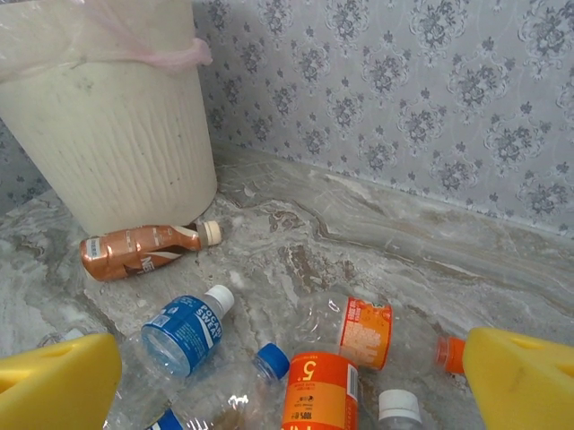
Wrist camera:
**Question:** Where in the image do you see an orange-labelled bottle, and how far from the camera (in centimeters)?
**Answer:** (323, 394), 25.8 centimeters

**Question:** Depth order question: does the surface at (414, 303) come after the blue-labelled bottle located at (184, 332) going away from the camera? Answer yes or no.
**Answer:** yes

**Question:** Please report the distance between the lens and the brown bottle.
**Answer:** 41.3 centimeters

**Question:** Find the bin and give the pixel.
**Answer:** (108, 134)

